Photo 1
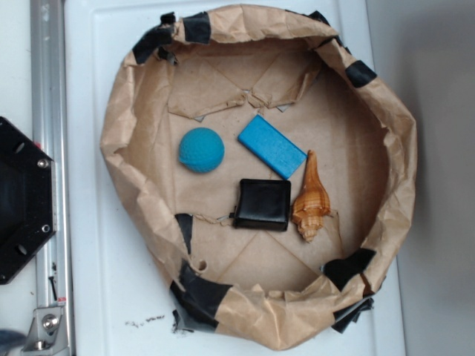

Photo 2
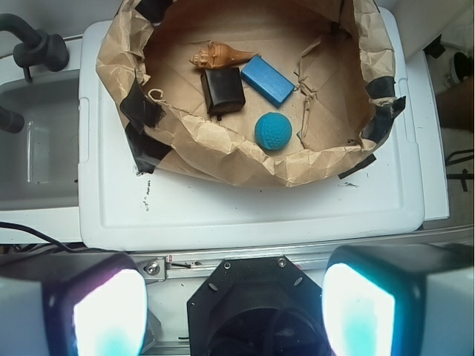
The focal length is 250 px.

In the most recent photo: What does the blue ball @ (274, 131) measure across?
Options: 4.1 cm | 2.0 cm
4.1 cm
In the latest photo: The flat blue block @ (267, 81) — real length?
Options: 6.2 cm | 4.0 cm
6.2 cm
